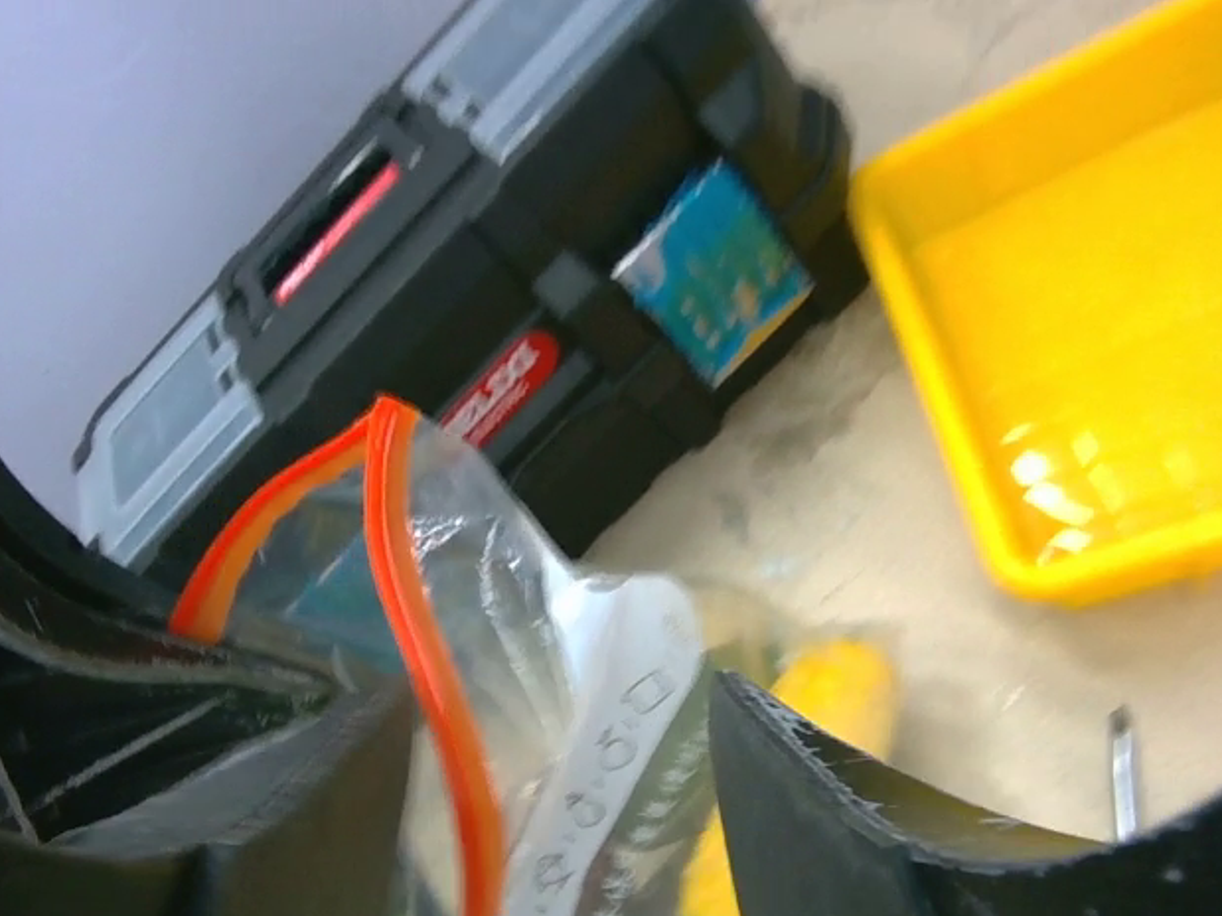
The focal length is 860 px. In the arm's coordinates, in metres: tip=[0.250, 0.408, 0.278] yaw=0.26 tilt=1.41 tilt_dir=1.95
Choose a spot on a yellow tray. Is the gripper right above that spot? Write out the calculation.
Yellow tray: at (1130, 229)
Going straight down, the gripper lands at: (956, 914)
Gap right in the image: about 0.159 m
Gap up in the image: about 0.270 m
Image right, in the arm's axes = (cos(yaw), sin(yaw)) = (cos(0.26), sin(0.26)) = (0.966, 0.257)
Image up, in the arm's axes = (-sin(yaw), cos(yaw)) = (-0.257, 0.966)
Move = gap right * image right + gap up * image up = 0.159 * (0.966, 0.257) + 0.270 * (-0.257, 0.966) = (0.084, 0.302) m
Goal = tip + move = (0.250, 0.408) + (0.084, 0.302) = (0.334, 0.710) m
Distance to move = sqrt(0.084^2 + 0.302^2) = 0.313 m
Lined up (within 0.02 m)? 0.313 >= 0.02, so no
